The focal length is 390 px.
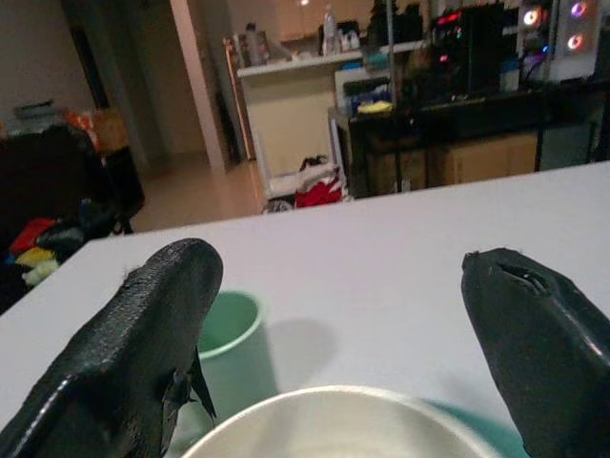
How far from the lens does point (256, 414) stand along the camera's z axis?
198 millimetres

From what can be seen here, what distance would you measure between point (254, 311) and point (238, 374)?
0.054 metres

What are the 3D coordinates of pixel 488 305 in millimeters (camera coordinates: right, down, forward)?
(40, 17, 86)

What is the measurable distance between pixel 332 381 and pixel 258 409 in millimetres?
133

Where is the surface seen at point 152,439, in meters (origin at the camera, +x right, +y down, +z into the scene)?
(-0.027, 0.036, 0.067)

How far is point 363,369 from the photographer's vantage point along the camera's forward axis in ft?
1.073

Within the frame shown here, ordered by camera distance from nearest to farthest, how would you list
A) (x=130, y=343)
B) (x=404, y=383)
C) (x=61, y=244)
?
(x=130, y=343)
(x=404, y=383)
(x=61, y=244)

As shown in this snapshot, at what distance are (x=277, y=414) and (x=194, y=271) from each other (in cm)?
14.5

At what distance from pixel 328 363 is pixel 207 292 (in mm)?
270

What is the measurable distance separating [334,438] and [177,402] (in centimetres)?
15.0

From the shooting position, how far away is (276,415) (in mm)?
200

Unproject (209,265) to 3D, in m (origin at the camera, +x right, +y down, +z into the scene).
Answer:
(-0.024, 0.009, 0.095)

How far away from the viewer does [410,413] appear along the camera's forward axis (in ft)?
0.625

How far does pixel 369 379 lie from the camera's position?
0.316 meters

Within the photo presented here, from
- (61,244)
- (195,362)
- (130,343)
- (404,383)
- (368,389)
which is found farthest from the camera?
(61,244)

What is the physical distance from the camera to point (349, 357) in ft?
1.124

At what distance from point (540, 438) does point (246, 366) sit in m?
0.212

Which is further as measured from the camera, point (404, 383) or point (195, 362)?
point (404, 383)

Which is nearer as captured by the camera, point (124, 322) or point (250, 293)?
point (124, 322)

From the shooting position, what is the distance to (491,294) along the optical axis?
86 millimetres

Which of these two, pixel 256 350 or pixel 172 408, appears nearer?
pixel 172 408

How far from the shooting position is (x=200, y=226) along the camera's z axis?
74.3cm

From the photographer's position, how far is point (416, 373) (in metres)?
0.312
